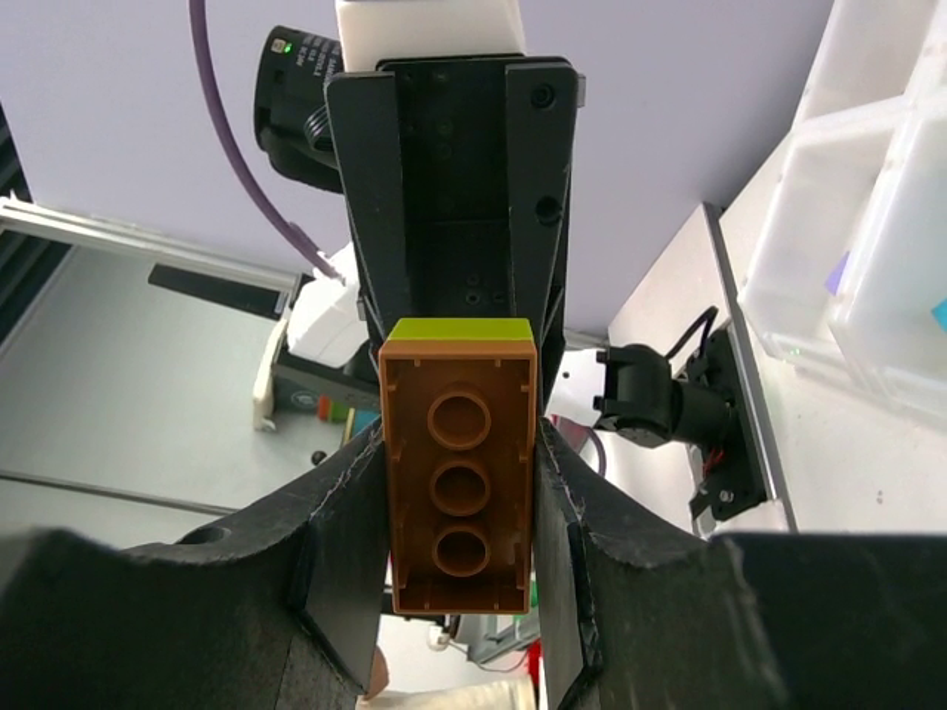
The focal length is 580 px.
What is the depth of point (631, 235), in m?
0.806
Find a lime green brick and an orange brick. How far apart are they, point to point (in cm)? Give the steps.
Lime green brick: pixel (459, 330), depth ≈ 13.3 cm
Orange brick: pixel (459, 488), depth ≈ 12.6 cm
Offset in the image plane ≈ 3.5 cm
Depth offset = 13.3 − 12.6 = 0.7 cm
Total distance = √(offset in the image plane² + depth offset²) = √(3.5² + 0.7²) = 3.6 cm
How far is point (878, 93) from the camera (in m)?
0.457
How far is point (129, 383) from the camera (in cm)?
267.4
